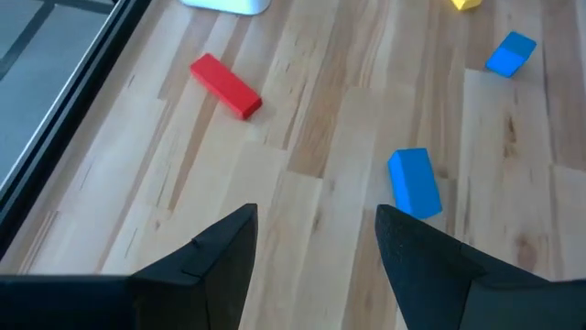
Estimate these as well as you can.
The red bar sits 25.6 cm from the gripper's fingertips.
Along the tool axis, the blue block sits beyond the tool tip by 14.9 cm.
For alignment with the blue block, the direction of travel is right.
